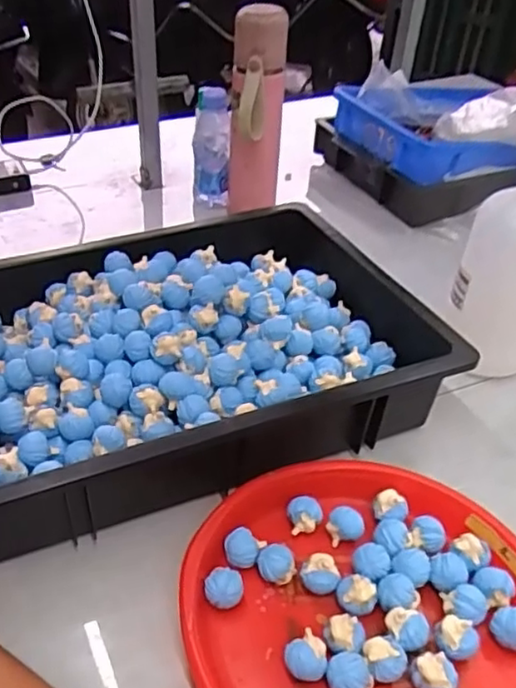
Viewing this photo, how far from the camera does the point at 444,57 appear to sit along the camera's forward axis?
243.0 cm

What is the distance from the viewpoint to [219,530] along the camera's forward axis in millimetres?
479

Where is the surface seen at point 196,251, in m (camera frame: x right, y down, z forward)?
(-0.064, -0.094, 0.668)

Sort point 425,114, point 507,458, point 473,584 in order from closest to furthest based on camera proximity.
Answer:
point 473,584 → point 507,458 → point 425,114

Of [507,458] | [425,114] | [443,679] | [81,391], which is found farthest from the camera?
[425,114]

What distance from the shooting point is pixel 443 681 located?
40.2cm

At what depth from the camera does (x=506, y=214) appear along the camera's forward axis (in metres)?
0.594

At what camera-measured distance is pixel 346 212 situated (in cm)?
98.3

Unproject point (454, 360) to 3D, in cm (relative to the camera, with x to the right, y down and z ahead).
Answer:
(16.2, 1.5, 55.7)

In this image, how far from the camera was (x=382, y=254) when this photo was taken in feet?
3.025

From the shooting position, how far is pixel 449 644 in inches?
16.72

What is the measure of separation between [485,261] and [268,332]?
21.0 cm

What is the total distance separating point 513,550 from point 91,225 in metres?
0.679

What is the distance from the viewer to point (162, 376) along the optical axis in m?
0.533

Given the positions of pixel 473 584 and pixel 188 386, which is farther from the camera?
pixel 188 386

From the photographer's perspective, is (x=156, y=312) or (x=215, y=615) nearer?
(x=215, y=615)

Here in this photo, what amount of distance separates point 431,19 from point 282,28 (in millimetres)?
1904

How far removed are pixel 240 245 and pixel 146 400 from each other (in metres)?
0.273

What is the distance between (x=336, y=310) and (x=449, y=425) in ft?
0.513

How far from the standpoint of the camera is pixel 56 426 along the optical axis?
50.6cm

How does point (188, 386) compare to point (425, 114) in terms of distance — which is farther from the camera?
point (425, 114)

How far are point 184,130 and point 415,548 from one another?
0.944 m

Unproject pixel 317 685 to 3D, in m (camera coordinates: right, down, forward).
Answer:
(0.039, 0.223, 0.410)
